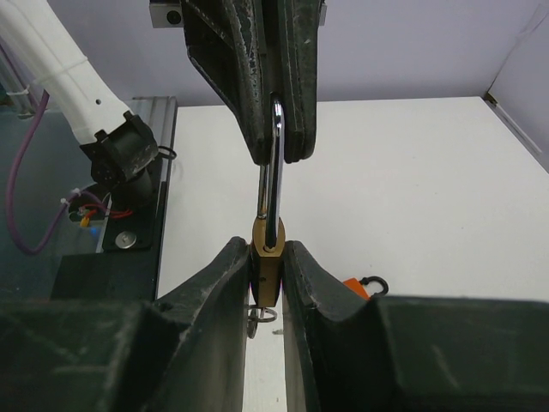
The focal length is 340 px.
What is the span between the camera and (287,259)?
0.11 meters

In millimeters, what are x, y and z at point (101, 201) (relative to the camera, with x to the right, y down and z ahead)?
(-280, -3, 548)

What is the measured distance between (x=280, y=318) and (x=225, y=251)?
34.2cm

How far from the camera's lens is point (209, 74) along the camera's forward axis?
13.2cm

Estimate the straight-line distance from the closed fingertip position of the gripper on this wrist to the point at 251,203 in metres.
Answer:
0.41

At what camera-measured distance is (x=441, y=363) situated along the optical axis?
29 millimetres

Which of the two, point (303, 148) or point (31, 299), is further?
point (31, 299)

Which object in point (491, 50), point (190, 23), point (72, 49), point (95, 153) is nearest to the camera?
point (190, 23)

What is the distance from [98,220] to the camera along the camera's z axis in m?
0.52

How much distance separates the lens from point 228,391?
0.07 meters

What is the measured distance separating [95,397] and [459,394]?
0.03 meters

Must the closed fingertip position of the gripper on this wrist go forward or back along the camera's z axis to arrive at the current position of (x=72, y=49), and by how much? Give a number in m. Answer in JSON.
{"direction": "forward", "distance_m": 0.236}

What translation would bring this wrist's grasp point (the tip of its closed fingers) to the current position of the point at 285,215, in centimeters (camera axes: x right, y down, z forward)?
(2.3, 0.0, 39.3)

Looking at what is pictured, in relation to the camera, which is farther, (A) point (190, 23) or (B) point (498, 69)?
(B) point (498, 69)

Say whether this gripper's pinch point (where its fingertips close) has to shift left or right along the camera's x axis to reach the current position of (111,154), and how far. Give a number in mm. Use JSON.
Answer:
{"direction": "left", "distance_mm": 200}

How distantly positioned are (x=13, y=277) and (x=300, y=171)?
18.19 inches

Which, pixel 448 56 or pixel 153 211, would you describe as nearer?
pixel 153 211

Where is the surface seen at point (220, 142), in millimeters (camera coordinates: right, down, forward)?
(-99, -116, 650)

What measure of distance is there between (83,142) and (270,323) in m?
0.33

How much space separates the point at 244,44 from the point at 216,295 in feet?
0.23

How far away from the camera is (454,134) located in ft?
2.26

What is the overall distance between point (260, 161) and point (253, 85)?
0.90 inches

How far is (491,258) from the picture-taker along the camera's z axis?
1.638ft

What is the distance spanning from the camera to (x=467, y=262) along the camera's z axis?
495mm

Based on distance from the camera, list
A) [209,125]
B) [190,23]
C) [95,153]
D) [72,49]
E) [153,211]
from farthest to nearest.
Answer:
[209,125] > [153,211] > [95,153] > [72,49] > [190,23]

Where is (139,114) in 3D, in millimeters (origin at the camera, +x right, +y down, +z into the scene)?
(-274, -183, 692)

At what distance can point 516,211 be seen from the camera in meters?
0.56
